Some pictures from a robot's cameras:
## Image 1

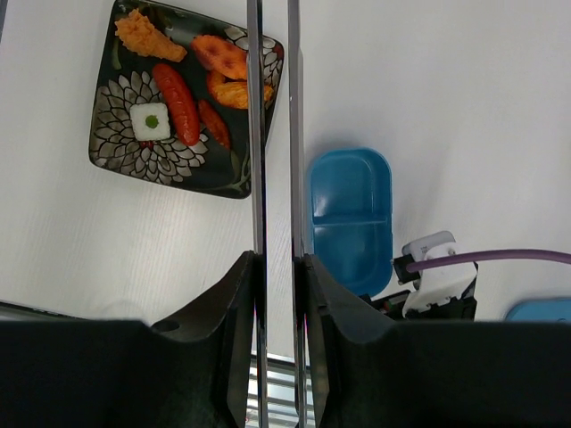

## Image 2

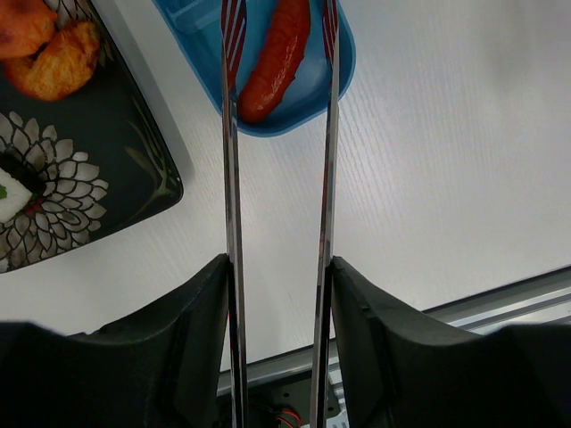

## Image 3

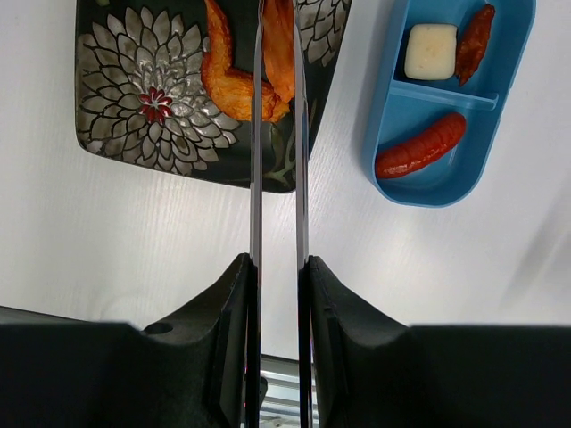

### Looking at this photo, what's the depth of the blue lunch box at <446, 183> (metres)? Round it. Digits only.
0.33

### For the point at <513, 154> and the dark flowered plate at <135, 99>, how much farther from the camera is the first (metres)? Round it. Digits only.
0.06

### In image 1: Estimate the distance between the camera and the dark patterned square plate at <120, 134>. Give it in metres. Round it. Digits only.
0.40

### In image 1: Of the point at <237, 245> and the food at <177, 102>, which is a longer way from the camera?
point at <237, 245>

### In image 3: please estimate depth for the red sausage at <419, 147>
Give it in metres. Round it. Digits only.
0.30

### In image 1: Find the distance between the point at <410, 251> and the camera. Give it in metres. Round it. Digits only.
0.30

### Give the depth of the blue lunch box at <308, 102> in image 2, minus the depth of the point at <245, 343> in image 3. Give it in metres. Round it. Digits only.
0.16

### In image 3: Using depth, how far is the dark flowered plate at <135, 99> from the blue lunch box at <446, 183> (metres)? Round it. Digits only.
0.29

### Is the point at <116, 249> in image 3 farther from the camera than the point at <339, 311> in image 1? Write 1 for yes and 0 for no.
1

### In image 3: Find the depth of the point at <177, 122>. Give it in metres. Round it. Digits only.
0.30

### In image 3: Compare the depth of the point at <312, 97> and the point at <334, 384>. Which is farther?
point at <312, 97>

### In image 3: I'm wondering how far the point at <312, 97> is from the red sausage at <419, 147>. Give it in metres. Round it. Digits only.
0.10

